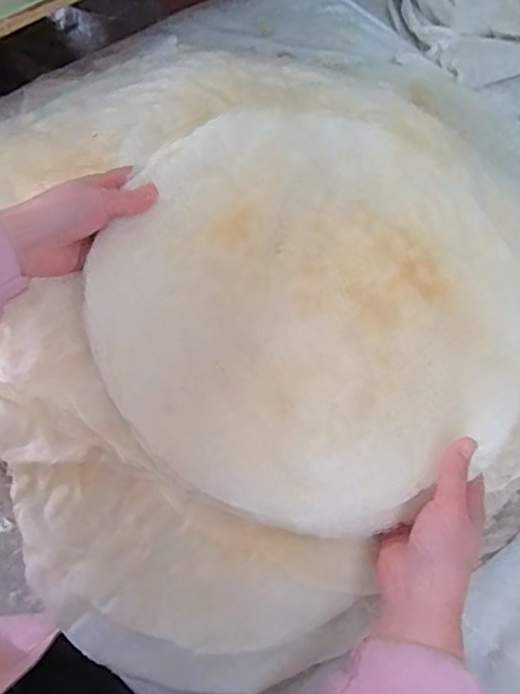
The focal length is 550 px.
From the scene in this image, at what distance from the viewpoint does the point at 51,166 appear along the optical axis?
55.3 cm

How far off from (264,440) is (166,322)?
4.82 inches

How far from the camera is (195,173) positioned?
0.486 meters

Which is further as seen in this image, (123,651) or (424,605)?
(123,651)

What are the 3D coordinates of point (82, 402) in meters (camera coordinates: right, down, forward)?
(-0.148, 0.047, 0.461)

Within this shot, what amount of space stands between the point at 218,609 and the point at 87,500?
133mm

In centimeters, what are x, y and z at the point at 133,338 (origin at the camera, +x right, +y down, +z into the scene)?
(-9.9, -0.6, 43.4)

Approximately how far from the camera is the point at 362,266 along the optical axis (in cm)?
47.6

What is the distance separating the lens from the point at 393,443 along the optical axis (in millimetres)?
413

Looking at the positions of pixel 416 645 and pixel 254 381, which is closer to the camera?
pixel 416 645

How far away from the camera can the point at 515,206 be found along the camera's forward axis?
0.574 m

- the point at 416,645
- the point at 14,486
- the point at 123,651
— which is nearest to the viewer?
the point at 416,645

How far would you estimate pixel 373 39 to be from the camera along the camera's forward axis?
745mm

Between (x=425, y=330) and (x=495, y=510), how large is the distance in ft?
0.512

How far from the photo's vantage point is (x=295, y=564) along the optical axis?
41.2cm

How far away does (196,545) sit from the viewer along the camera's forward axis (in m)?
0.415

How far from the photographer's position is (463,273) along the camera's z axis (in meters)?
0.491

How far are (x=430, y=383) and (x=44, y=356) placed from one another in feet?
1.019

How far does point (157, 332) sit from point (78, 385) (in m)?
0.082

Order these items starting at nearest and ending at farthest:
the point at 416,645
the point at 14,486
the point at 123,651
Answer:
the point at 416,645, the point at 123,651, the point at 14,486

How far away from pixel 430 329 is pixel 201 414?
0.666ft

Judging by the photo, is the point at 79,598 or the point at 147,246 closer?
the point at 79,598

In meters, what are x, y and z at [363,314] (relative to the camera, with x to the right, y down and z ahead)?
(0.086, -0.027, 0.462)
